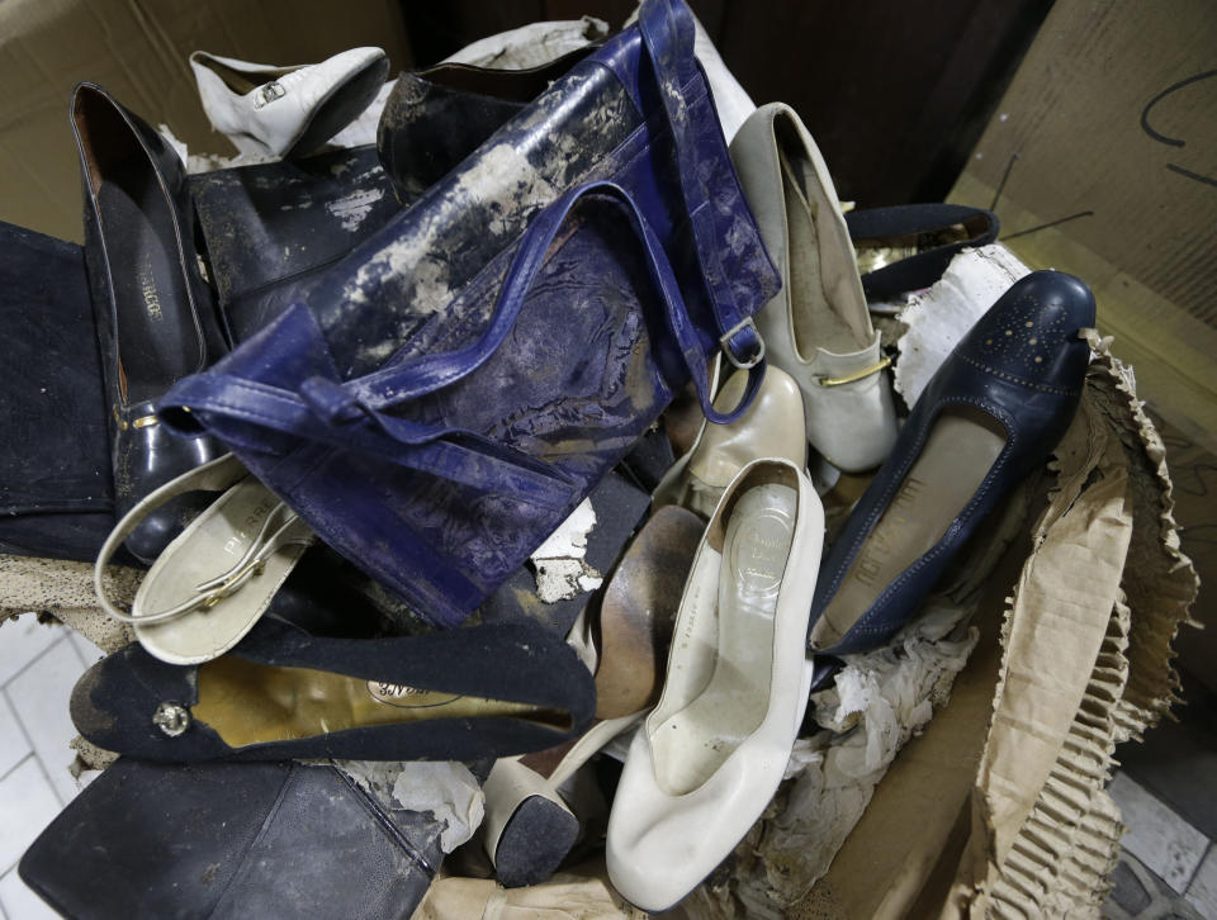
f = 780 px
How far apart, point to point, are the shoe insole @ (331, 705) and the white pointed-toe shoe @ (721, 691) in metres? Answer in JSON. -> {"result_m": 0.199}
The white pointed-toe shoe @ (721, 691) — real length in metres? Answer in JSON. -> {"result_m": 0.235}
From this photo, how wide is the white pointed-toe shoe @ (721, 691) in metres? Answer in JSON. -> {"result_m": 0.071}
